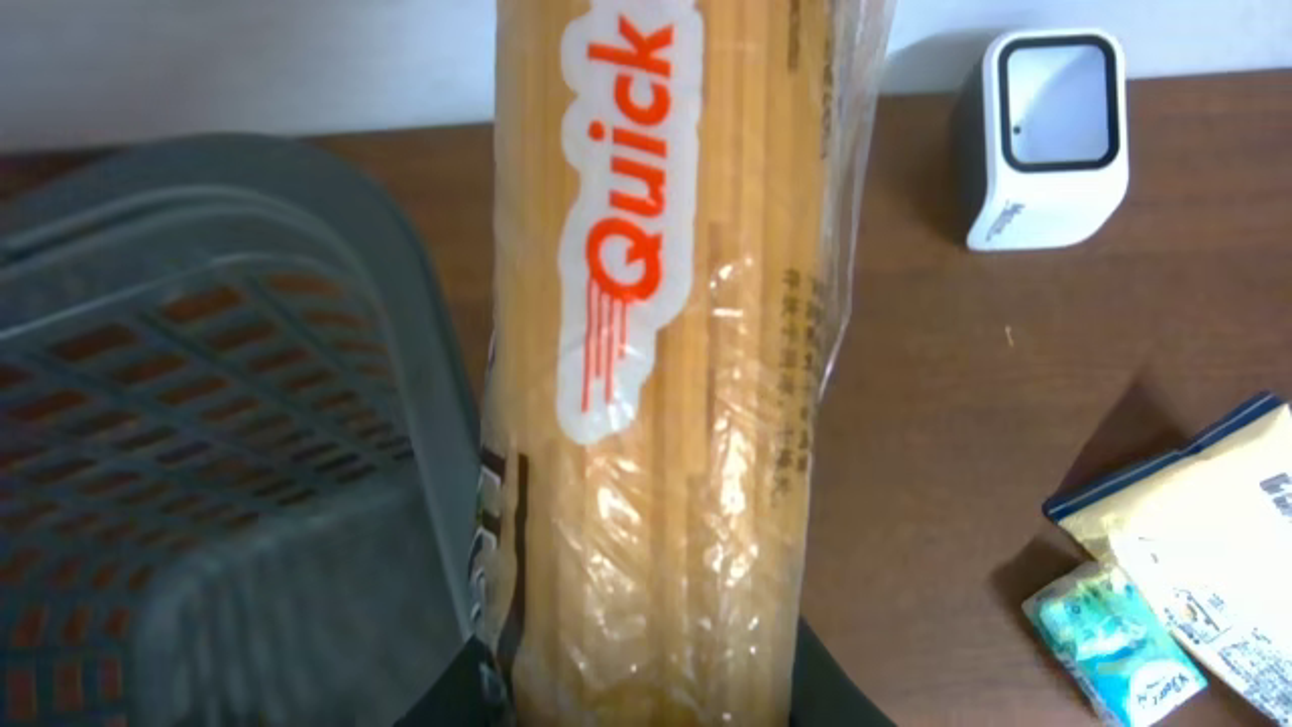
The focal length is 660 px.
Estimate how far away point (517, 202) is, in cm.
7.1
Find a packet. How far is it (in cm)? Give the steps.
Location: (1093, 616)
Edge pixels: (1072, 676), (1153, 616)
Span in the image = √((1153 − 1072)² + (676 − 616)²) = 101 px
True span ≈ 5.7 cm
Distance = focal length × true span ÷ span in the image = 660 × 5.7 ÷ 101 = 37.2 cm
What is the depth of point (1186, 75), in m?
0.510
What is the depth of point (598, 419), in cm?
6.6
